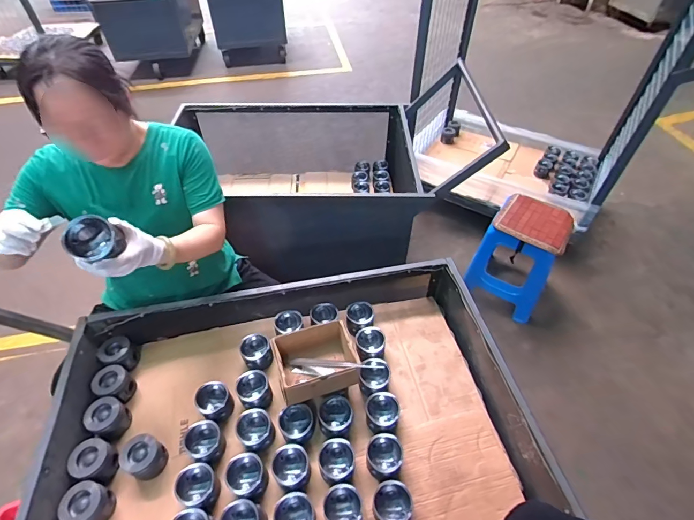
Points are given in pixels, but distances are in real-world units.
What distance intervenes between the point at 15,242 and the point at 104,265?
17.8cm

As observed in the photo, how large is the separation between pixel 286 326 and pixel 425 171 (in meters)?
1.375

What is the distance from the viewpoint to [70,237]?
2.271 feet

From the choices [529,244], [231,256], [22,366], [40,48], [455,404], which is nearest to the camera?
[40,48]

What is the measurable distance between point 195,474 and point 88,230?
0.579 m

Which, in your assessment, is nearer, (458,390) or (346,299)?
(458,390)

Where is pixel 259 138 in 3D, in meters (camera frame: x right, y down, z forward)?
(-0.488, -0.683, 2.136)

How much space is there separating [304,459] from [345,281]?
0.480 m

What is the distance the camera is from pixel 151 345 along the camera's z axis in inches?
46.21

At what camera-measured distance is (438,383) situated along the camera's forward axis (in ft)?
3.414

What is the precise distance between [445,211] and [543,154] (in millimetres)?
615

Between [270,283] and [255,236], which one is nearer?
[270,283]

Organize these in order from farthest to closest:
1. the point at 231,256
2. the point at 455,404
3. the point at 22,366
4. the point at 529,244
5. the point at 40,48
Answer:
the point at 22,366
the point at 529,244
the point at 231,256
the point at 455,404
the point at 40,48

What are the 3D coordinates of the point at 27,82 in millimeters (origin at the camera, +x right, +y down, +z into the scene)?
(-615, -341, 733)

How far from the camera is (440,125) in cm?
237.4

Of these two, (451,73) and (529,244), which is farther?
(451,73)

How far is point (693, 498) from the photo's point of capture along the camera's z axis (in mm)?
1145

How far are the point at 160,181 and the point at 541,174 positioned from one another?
1890mm

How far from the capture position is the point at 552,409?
5.051 feet

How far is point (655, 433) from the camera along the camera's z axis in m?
1.364

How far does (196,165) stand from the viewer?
3.316 ft

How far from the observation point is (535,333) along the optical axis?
1638 mm

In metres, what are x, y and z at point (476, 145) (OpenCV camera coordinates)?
(0.788, -0.700, 2.320)
